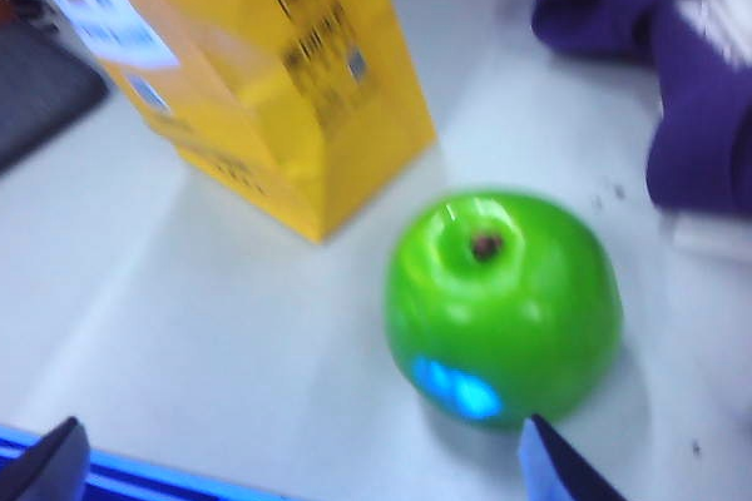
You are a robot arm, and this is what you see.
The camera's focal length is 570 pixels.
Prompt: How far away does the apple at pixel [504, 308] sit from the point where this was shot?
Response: 16.5 cm

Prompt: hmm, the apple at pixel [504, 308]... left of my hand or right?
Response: Right

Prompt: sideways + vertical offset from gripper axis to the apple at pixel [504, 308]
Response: Right: 5.0 cm, down: 3.0 cm

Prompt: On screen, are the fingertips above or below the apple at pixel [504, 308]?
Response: Below

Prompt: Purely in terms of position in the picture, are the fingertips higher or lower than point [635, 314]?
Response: Lower

